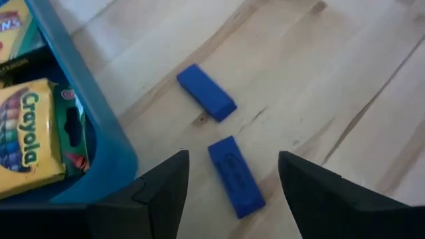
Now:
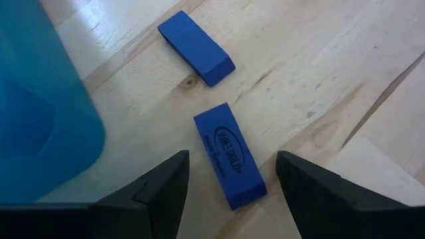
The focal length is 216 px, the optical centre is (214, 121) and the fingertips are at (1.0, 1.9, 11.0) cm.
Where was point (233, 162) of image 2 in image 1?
[239, 181]
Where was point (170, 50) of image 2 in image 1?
[186, 93]
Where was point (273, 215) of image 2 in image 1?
[271, 221]
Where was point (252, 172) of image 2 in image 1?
[253, 188]
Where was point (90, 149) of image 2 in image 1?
[128, 174]
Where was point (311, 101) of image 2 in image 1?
[295, 132]
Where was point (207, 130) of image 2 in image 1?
[218, 157]
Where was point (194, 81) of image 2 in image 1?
[206, 118]
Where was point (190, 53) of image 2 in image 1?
[202, 97]
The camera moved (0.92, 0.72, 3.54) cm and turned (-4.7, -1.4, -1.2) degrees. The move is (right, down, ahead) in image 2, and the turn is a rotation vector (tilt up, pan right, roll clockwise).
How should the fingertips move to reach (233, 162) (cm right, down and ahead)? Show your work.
In image 1: (239, 181)
Lens distortion: small
Corrected for the turn = (239, 181) rotated by (4.7, 1.4, 1.2) degrees = (243, 163)
Shift in x = 243 - 233 = 10 px
Pixels from centre = 243 - 214 = 29 px
Depth = (focal length · move right - pixels from centre · move ahead) / shift = (216 · 0.92 - 29 · 3.54) / 10 = (198.72 - 102.66) / 10 = 96.06 / 10 = 9.6 cm
Right of the camera = (x - centre x) · depth / focal length = (233 - 214) · 9.6 / 216 = 0.8 cm
Down from the camera = (y - centre y) · depth / focal length = (162 - 121) · 9.6 / 216 = 1.8 cm
Offset = (right, down, depth) - fingertips = (0.8, 1.8, 9.6) - (1.0, 1.9, 11.0) = (-0.2, -0.1, -1.4) cm
Would the fingertips close on that exact spot? yes
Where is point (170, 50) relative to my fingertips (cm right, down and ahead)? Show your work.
In image 1: (186, 93)
Lens distortion: small
Corrected for the turn = (186, 93) rotated by (4.7, 1.4, 1.2) degrees = (192, 74)
Shift in y = 74 - 50 = 24 px
Pixels from centre = 74 - 121 = -47 px
Depth = (focal length · move down - pixels from centre · move ahead) / shift = (216 · 0.72 - (-47) · 3.54) / 24 = (155.52 - (-166.38)) / 24 = 321.9 / 24 = 13.4 cm
Right of the camera = (x - centre x) · depth / focal length = (170 - 214) · 13.4 / 216 = -2.7 cm
Down from the camera = (y - centre y) · depth / focal length = (50 - 121) · 13.4 / 216 = -4.4 cm
Offset = (right, down, depth) - fingertips = (-2.7, -4.4, 13.4) - (1.0, 1.9, 11.0) = (-3.7, -6.3, 2.4) cm
Would the fingertips close on that exact spot? no
